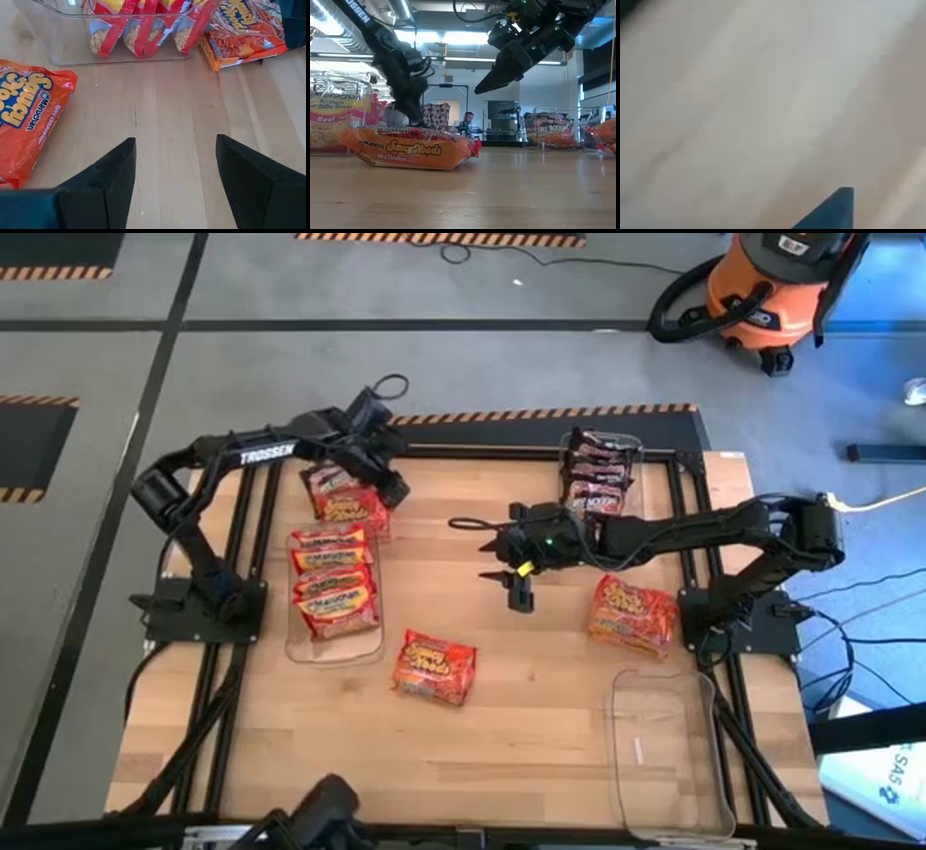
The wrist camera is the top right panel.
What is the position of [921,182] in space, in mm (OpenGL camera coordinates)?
(75, -35, -178)

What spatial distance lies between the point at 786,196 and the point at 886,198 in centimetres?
4.9

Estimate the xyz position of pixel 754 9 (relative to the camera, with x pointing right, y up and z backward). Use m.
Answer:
(-0.008, 0.050, -0.187)

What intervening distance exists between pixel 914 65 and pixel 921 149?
4.5cm

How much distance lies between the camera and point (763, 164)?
176mm

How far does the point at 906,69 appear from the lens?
187mm

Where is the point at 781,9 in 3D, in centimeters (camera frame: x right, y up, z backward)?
(0.5, 5.1, -18.8)

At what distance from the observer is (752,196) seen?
6.83 inches

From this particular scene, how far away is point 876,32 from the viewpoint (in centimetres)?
18.9

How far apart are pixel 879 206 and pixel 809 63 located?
7.9 centimetres

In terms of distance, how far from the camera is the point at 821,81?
18.3 centimetres

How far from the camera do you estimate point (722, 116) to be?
7.03 inches

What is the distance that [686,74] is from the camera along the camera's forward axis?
0.181 meters

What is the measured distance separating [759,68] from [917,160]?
91 mm

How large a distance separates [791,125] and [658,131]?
0.189 feet

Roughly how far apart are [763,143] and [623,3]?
0.086 m

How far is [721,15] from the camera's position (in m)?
0.186

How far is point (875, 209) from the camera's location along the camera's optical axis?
0.572 feet
